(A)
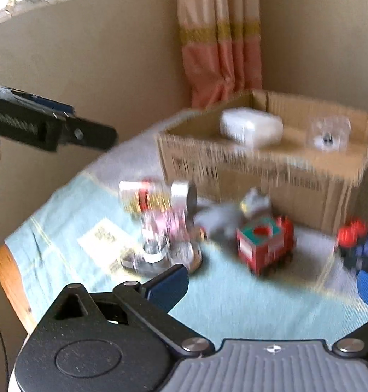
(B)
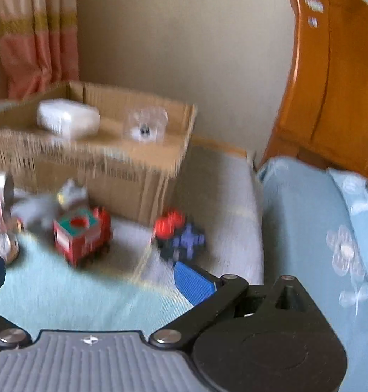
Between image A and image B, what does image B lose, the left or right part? Left
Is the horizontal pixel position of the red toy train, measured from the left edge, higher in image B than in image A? No
